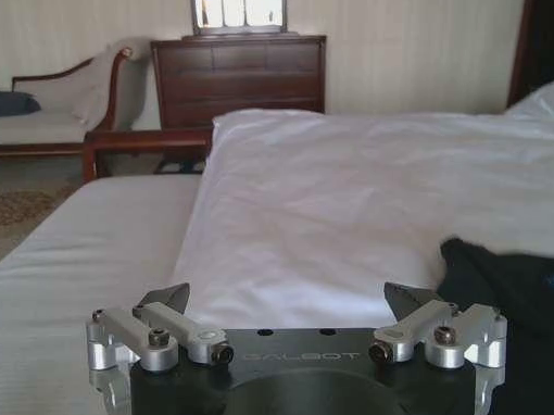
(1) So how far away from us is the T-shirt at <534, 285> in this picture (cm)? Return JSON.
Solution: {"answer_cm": 49.1}
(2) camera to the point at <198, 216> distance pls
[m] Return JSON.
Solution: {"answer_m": 0.888}
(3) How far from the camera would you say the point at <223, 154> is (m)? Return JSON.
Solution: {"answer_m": 1.110}
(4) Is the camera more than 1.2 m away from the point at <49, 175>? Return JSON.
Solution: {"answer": true}
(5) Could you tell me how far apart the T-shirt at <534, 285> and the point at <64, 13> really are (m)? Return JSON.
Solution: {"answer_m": 3.507}
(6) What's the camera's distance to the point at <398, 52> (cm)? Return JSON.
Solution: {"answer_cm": 328.6}
